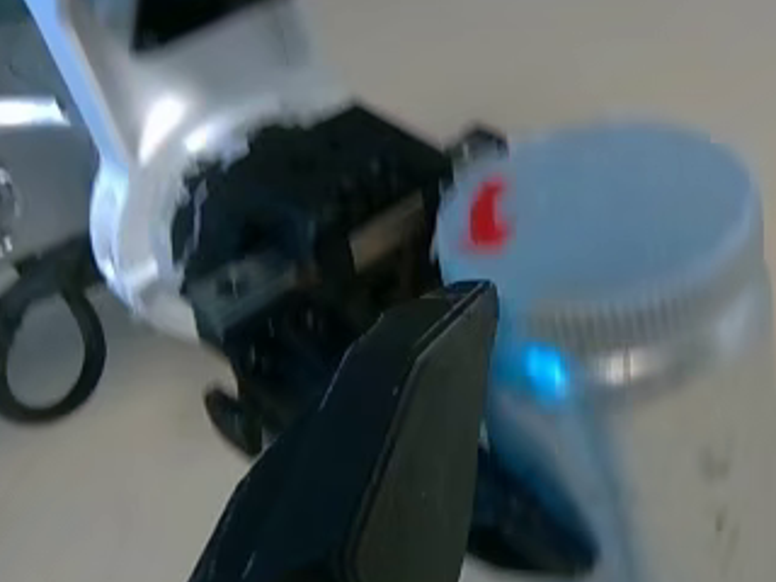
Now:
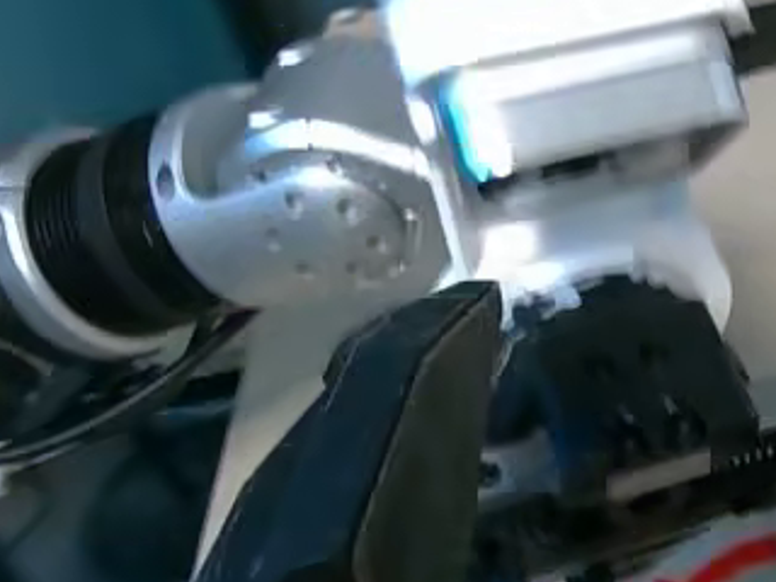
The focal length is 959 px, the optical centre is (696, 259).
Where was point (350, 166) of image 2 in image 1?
out of view
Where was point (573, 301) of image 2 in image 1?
[243, 152]
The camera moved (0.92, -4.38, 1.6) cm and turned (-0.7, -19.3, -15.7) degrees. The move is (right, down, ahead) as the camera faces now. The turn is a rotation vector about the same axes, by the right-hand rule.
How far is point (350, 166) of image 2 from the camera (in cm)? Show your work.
Same point in image 1: out of view, so can't triangulate
Estimated depth ≈ 23.7 cm
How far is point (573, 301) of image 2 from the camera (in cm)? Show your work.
Same point in image 1: (243, 152)
Lens distortion: small
With the camera's turn undone = (243, 152) rotated by (0.7, 19.3, 15.7) degrees = (633, 83)
Disparity in y = 83 − 301 = -218 px
Pixels from centre = 83 − 259 = -176 px
Depth = (focal length × move down − pixels from centre × move ahead) / disparity = (959 × (-4.38) − (-176) × 1.6) / (-218) = (-4200.42 − (-281.6)) / (-218) = -3918.82 / (-218) = 18.0 cm
